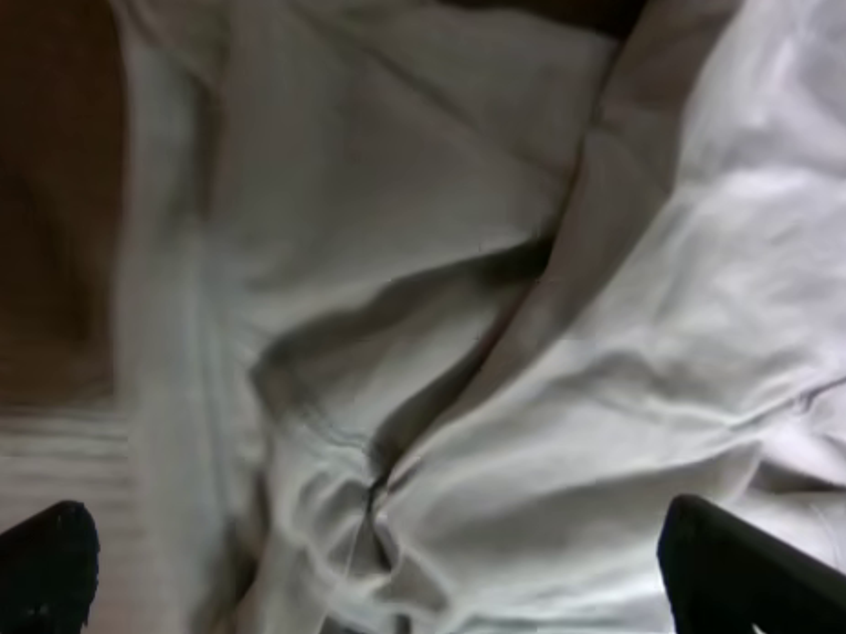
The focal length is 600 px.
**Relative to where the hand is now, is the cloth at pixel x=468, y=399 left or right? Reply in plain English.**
I'm going with right.

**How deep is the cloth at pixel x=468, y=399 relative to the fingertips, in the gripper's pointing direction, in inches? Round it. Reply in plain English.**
About 1 inch.

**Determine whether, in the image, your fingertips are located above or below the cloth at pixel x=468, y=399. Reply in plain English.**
In the image, the fingertips are below the cloth at pixel x=468, y=399.

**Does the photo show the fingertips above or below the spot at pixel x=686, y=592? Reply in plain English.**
The fingertips appear above the spot at pixel x=686, y=592 in the photo.

